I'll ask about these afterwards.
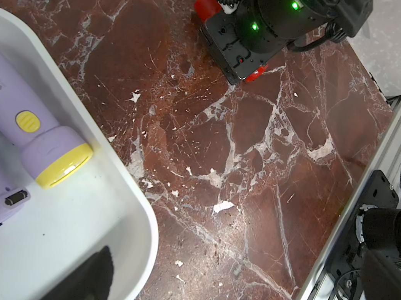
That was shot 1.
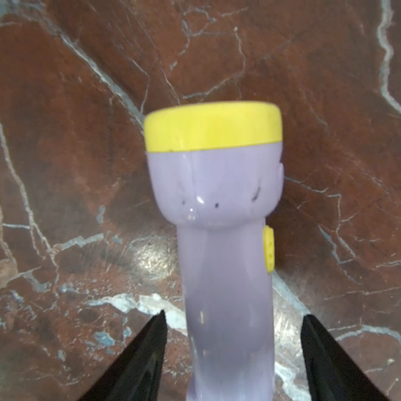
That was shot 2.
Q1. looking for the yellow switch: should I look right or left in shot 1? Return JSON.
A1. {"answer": "left"}

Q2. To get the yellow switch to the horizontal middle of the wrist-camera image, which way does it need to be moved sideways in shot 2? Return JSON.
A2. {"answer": "left"}

